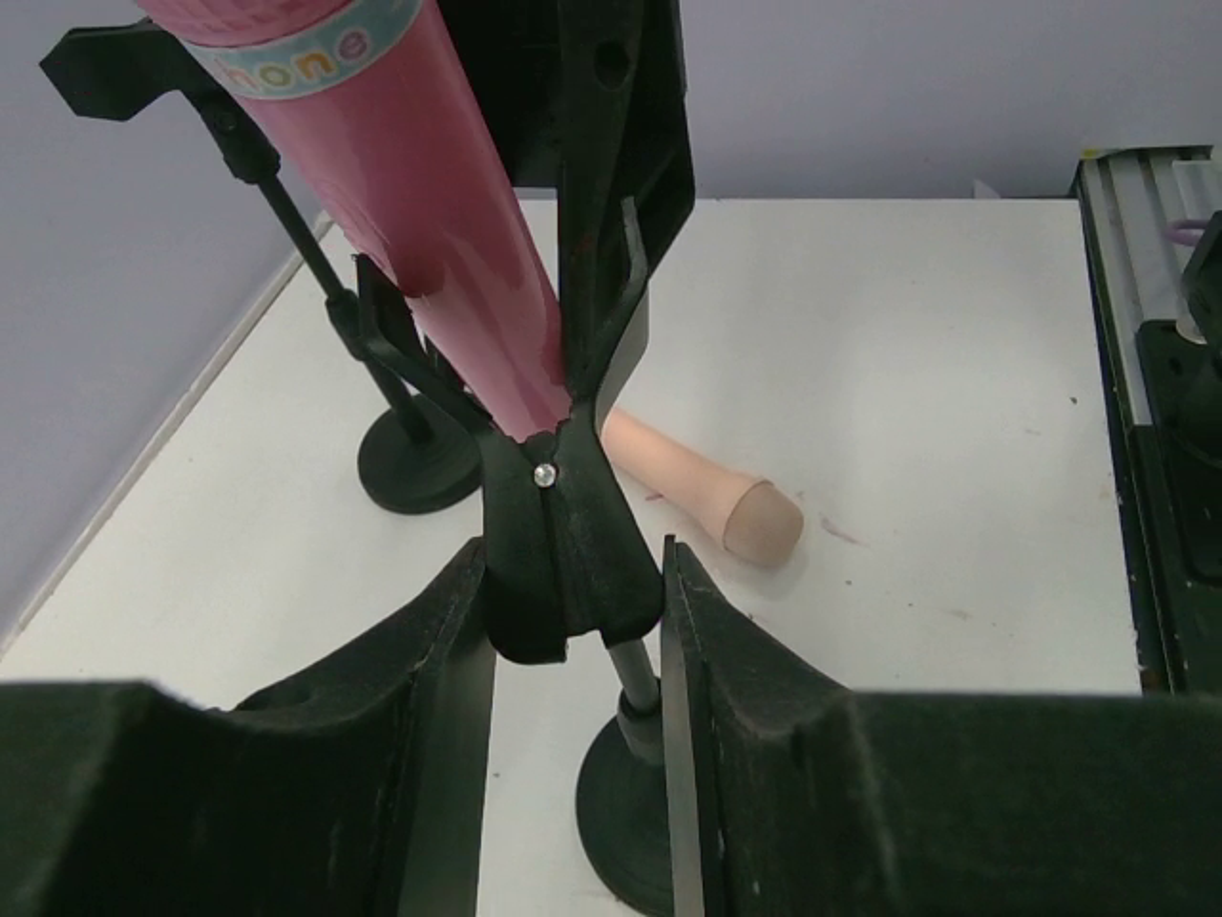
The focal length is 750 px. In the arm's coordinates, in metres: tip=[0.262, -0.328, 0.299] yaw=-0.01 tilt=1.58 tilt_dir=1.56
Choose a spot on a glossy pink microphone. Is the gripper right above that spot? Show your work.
Glossy pink microphone: at (354, 85)
Where the gripper would land: (584, 561)
Gap right in the picture ≈ -0.013 m
Gap up in the picture ≈ 0.027 m
Picture right, in the arm's axes = (cos(yaw), sin(yaw)) = (cos(-0.01), sin(-0.01)) = (1.000, -0.010)
Picture up, in the arm's axes = (-sin(yaw), cos(yaw)) = (0.010, 1.000)
Move = gap right * picture right + gap up * picture up = -0.013 * (1.000, -0.010) + 0.027 * (0.010, 1.000) = (-0.013, 0.027) m
New position = tip + move = (0.262, -0.328) + (-0.013, 0.027) = (0.249, -0.301) m
Length of the move = sqrt((-0.013)^2 + 0.027^2) = 0.030 m
Lined up (within 0.02 m)? 0.030 >= 0.02, so no
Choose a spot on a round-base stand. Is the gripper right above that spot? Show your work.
Round-base stand: at (413, 478)
Where the gripper would land: (584, 561)
Gap right in the picture ≈ -0.193 m
Gap up in the picture ≈ 0.259 m
Picture right, in the arm's axes = (cos(yaw), sin(yaw)) = (cos(-0.01), sin(-0.01)) = (1.000, -0.010)
Picture up, in the arm's axes = (-sin(yaw), cos(yaw)) = (0.010, 1.000)
Move = gap right * picture right + gap up * picture up = -0.193 * (1.000, -0.010) + 0.259 * (0.010, 1.000) = (-0.190, 0.261) m
New position = tip + move = (0.262, -0.328) + (-0.190, 0.261) = (0.072, -0.067) m
Length of the move = sqrt((-0.190)^2 + 0.261^2) = 0.323 m
Lined up (within 0.02 m)? 0.323 >= 0.02, so no
